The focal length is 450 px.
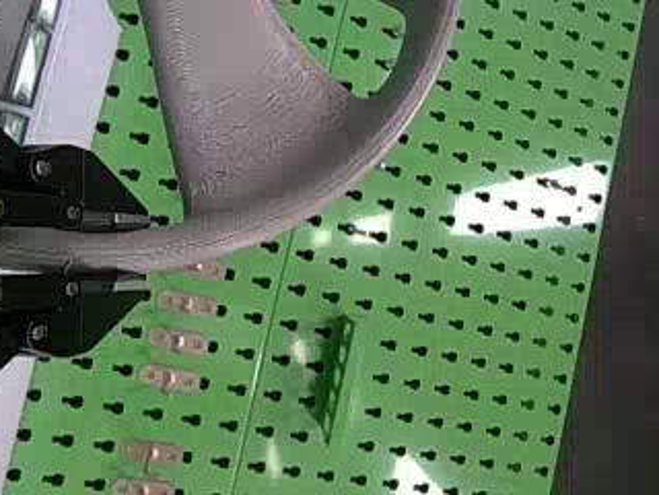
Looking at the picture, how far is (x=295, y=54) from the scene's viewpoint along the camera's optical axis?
0.566 feet

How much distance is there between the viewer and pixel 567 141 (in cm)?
71.5

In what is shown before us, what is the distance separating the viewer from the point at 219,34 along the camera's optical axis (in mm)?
154

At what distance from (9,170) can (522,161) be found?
0.710 meters

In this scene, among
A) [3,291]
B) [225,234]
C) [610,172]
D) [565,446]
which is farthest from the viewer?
[565,446]

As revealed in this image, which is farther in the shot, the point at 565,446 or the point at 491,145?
the point at 565,446

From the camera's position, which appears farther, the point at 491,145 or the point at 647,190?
the point at 647,190

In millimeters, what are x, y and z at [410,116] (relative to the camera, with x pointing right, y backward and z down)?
(32, -175, -51)

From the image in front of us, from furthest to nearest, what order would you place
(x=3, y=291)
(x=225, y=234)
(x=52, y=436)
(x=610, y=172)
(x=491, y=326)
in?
(x=610, y=172)
(x=491, y=326)
(x=52, y=436)
(x=225, y=234)
(x=3, y=291)

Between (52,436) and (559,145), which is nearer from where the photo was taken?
(52,436)

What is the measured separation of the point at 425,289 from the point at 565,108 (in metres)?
0.377

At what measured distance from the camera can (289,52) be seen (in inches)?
6.74

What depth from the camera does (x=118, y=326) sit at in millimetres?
569

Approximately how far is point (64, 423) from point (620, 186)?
3.172ft

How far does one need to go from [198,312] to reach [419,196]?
13.88 inches

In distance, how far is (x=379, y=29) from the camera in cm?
65.1

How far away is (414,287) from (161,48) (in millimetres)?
555

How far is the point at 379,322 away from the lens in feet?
2.110

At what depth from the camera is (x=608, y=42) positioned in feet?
2.413

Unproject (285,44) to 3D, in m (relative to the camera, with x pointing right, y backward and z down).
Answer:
(-0.017, -0.169, -0.077)

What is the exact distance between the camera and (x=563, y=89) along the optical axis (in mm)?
717

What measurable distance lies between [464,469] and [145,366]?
1.600ft

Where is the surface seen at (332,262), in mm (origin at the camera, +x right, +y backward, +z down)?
(4, -648, 23)
